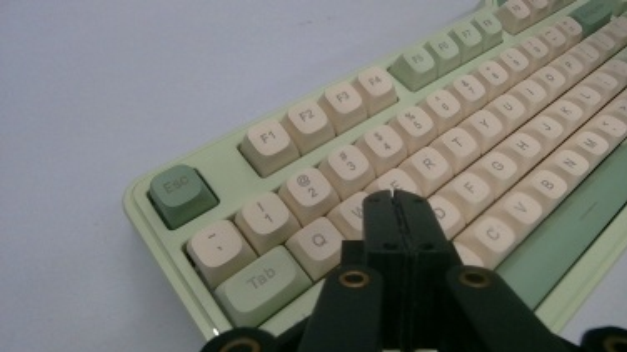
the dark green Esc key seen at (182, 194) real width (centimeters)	2
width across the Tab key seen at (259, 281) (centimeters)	2
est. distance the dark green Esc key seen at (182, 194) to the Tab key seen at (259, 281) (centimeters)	4
